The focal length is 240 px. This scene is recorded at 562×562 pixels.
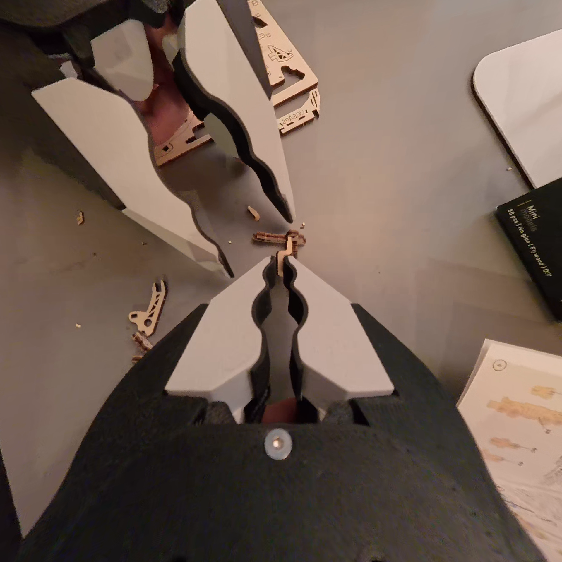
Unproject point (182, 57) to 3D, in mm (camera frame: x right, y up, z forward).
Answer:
(-38, 87, 91)

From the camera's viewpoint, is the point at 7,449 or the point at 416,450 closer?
the point at 416,450

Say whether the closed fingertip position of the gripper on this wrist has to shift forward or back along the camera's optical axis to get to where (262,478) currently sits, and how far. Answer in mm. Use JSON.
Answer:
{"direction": "back", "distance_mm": 108}

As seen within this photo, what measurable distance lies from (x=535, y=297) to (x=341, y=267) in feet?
0.45

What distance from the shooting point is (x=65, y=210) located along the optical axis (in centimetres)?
16.1

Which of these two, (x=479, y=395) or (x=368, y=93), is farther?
(x=368, y=93)

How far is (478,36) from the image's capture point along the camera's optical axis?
198mm

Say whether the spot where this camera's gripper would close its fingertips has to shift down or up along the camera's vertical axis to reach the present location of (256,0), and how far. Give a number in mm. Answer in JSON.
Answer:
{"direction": "up", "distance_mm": 210}

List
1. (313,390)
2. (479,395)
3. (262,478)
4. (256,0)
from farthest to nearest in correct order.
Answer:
(256,0)
(479,395)
(313,390)
(262,478)

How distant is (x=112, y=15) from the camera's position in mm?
83

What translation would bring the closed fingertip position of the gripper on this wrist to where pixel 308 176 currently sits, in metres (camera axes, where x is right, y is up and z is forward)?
(0.019, 0.062, 0.020)

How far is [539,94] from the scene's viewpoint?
7.37 inches

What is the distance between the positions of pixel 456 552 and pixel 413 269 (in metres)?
0.15

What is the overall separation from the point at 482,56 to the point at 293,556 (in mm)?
323

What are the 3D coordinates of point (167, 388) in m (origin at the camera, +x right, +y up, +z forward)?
(-0.031, -0.029, 0.064)

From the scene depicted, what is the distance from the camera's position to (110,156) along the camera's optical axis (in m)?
0.09

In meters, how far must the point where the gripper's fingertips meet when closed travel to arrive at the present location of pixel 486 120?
0.20

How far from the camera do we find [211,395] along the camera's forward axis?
63 millimetres

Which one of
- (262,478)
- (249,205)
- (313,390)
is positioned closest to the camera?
(262,478)

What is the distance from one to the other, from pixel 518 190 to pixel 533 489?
196 millimetres

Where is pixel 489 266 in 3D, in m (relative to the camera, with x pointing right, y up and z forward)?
(0.148, 0.010, 0.167)

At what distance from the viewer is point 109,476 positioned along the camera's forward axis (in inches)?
1.89

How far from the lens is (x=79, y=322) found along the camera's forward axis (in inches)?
5.91

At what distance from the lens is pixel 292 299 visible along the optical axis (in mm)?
106

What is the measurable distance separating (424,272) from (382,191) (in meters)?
0.07

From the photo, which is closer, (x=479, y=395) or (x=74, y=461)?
(x=74, y=461)

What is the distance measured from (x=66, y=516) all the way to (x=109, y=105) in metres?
0.12
